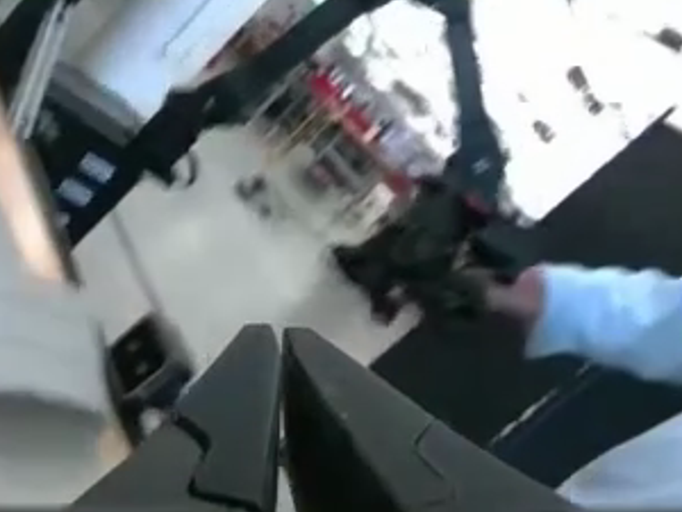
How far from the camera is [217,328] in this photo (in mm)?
2905

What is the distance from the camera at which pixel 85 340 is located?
378mm

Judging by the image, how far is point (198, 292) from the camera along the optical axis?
119.45 inches

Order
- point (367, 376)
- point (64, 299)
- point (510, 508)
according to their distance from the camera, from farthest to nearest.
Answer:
point (64, 299) → point (367, 376) → point (510, 508)

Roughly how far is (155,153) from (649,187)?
151.9cm

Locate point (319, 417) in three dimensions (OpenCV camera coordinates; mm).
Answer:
(-3, 17, 81)

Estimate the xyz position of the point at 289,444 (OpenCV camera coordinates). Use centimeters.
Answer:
(-0.7, 2.4, 9.4)

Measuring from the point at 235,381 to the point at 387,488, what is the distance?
27mm

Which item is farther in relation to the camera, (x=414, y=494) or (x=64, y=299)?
(x=64, y=299)

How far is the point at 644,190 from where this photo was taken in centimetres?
201.6

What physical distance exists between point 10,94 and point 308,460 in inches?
27.67

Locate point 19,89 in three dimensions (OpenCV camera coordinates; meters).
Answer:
(-0.309, -0.160, 0.664)

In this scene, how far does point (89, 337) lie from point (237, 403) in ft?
1.10

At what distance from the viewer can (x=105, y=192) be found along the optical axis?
84.9 cm

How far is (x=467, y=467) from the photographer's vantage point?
2.65 inches

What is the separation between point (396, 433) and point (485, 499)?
13mm

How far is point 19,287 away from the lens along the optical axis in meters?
0.36

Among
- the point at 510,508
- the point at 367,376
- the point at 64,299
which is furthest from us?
the point at 64,299

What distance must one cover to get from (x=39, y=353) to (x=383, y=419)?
0.30 meters

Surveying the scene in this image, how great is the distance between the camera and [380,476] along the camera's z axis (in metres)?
0.07

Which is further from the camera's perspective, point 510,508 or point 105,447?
point 105,447

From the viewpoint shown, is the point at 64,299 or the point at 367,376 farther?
the point at 64,299

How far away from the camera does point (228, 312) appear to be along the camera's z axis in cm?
312.7
